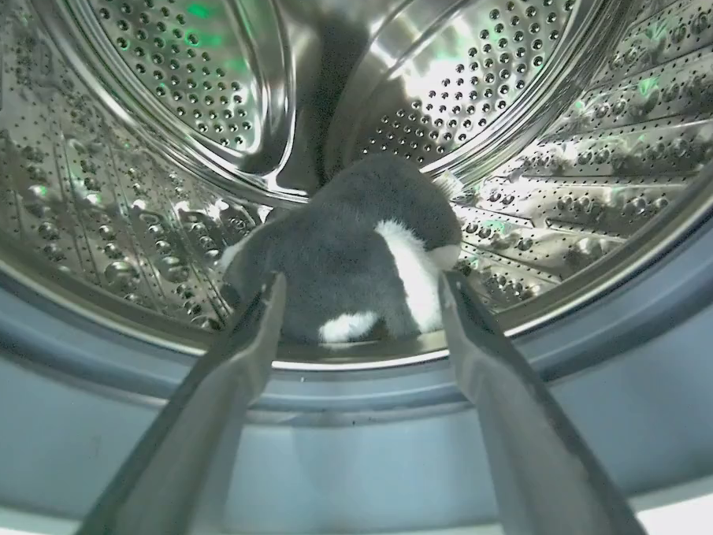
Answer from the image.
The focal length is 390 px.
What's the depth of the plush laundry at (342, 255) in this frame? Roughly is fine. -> 0.27 m
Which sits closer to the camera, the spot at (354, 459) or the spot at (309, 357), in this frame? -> the spot at (354, 459)
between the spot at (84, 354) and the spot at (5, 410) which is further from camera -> the spot at (84, 354)
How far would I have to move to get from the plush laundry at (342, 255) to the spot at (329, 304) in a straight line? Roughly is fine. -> 0.04 m
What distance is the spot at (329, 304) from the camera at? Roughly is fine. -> 0.26 m
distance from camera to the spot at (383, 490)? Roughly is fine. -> 0.17 m
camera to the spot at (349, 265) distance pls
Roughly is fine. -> 0.27 m
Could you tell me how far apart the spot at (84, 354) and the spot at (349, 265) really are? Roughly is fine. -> 0.16 m
